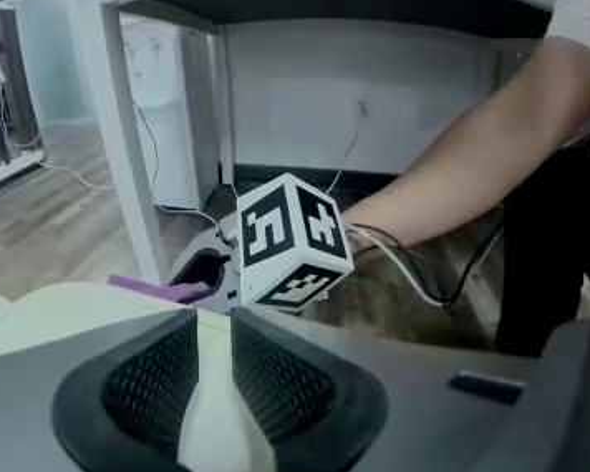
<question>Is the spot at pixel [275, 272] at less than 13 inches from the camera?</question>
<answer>Yes</answer>
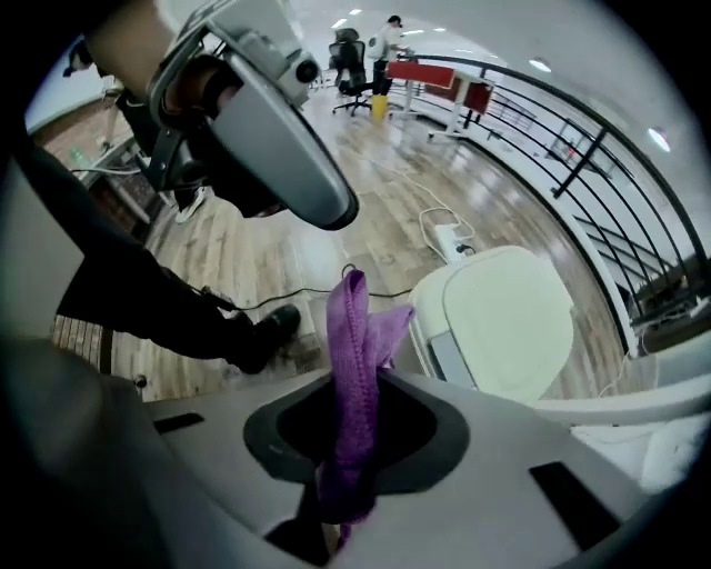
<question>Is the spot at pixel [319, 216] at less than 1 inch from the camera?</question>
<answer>No</answer>
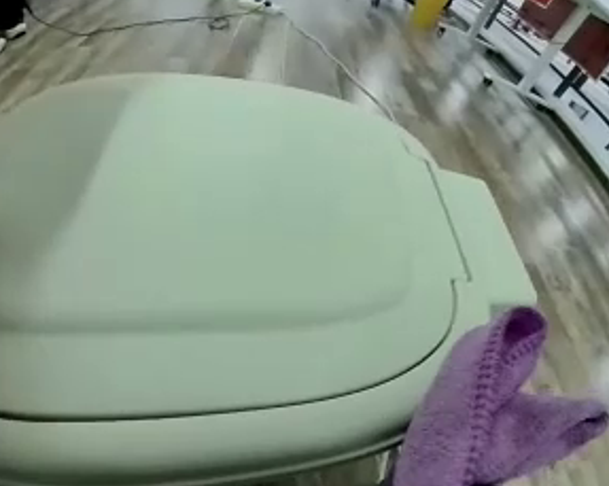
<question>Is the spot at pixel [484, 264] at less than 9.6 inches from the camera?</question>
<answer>Yes</answer>
